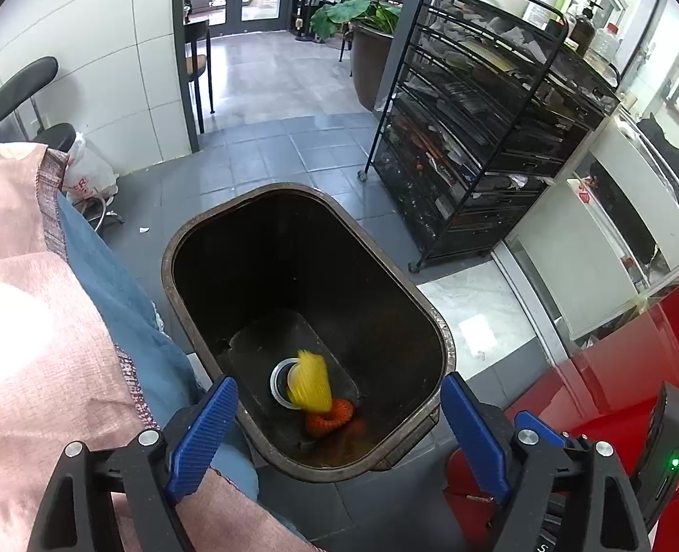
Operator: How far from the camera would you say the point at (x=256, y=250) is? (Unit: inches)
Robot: About 15.6 in.
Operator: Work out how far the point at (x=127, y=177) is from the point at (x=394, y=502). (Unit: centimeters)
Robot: I'd say 152.4 cm.
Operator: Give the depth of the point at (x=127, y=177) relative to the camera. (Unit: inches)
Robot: 39.5 in or so.
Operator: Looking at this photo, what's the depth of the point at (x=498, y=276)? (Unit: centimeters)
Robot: Around 100.8 cm.
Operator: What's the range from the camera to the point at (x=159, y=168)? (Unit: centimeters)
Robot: Depth: 104.9 cm.
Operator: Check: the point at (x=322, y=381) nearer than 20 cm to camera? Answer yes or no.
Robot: no
